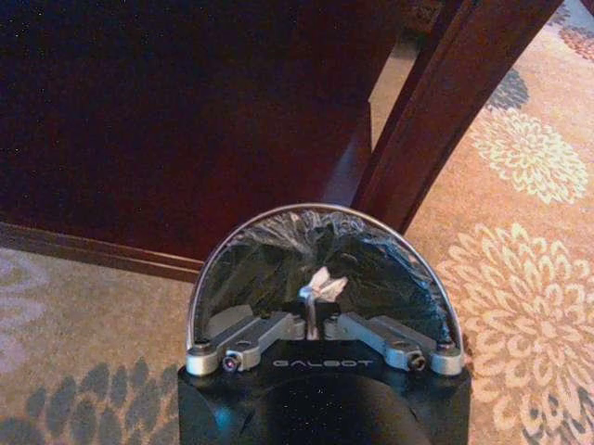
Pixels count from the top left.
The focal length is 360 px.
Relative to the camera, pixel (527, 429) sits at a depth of 581 millimetres.
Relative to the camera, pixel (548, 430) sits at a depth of 588 millimetres.
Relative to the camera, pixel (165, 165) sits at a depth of 600 millimetres.
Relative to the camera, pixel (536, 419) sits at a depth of 593 millimetres.
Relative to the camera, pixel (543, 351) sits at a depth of 667 millimetres.
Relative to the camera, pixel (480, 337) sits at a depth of 654 millimetres.
